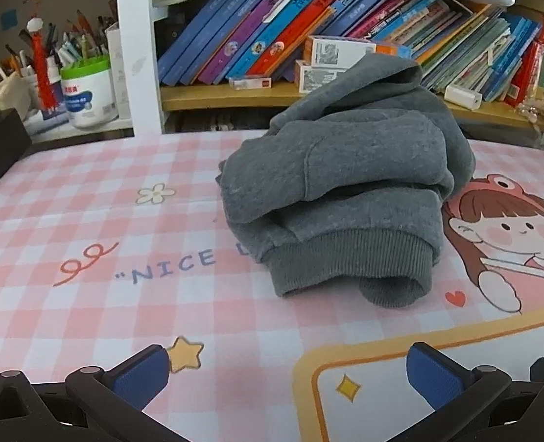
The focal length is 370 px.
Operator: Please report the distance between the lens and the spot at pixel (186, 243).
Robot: 28.0 cm
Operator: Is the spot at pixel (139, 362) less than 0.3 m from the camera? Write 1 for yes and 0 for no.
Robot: 1
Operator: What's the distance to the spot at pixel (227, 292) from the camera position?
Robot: 23.8 cm
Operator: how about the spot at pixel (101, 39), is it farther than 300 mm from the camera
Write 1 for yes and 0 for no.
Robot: 1
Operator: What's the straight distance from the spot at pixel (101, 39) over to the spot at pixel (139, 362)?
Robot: 61.3 cm
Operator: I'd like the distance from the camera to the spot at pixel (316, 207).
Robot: 22.5 cm
